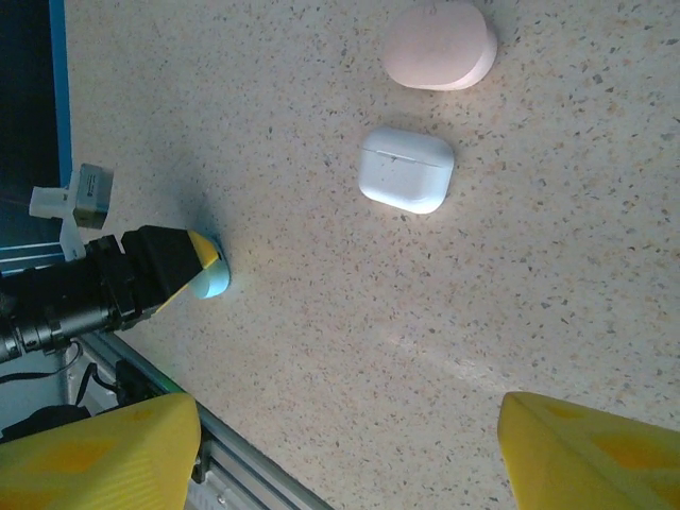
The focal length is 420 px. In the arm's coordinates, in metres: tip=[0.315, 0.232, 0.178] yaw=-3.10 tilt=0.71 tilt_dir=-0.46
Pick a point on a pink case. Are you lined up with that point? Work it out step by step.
Pink case: at (438, 45)
Spot straight below the gripper: (533, 287)
Offset right in the image ≈ -0.044 m
Offset up in the image ≈ 0.125 m
Image right, in the arm's axes = (cos(yaw), sin(yaw)) = (cos(-3.10), sin(-3.10)) = (-0.999, -0.042)
Image up, in the arm's axes = (-sin(yaw), cos(yaw)) = (0.042, -0.999)
Move = offset right × image right + offset up × image up = -0.044 × (-0.999, -0.042) + 0.125 × (0.042, -0.999) = (0.049, -0.123) m
Target = tip + move = (0.315, 0.232) + (0.049, -0.123) = (0.364, 0.109) m
Length of the move = √(0.049² + (-0.123)²) = 0.132 m
Lined up (within 0.02 m)? 0.132 ≥ 0.02, so no
